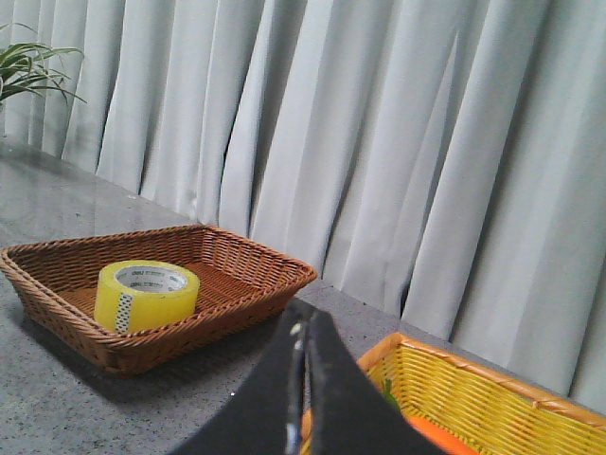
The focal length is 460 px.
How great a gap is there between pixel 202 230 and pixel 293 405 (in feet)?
2.264

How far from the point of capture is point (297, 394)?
7.8 centimetres

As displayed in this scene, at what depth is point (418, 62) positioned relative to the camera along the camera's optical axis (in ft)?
2.172

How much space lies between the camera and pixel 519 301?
628mm

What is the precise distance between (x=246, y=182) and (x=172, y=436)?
550 millimetres

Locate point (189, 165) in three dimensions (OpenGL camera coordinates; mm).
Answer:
(-247, 110, -979)

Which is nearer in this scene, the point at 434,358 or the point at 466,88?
the point at 434,358

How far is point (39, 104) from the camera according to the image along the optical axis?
1.302 metres

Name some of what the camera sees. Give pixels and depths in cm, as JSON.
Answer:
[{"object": "green plant", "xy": [29, 62], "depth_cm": 113.0}, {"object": "yellow basket", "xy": [472, 399], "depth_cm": 46.9}]

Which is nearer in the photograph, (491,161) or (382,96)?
(491,161)

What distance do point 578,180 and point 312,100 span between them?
405 mm

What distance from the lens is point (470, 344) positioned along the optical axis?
683 millimetres

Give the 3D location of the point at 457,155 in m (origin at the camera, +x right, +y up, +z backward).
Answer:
(0.210, 0.085, -0.646)

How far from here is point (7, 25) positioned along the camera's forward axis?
4.227ft

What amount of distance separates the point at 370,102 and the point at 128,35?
62.1 centimetres

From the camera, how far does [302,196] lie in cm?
80.8

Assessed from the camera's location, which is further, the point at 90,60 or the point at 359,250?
the point at 90,60

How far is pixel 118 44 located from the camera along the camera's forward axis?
3.650ft
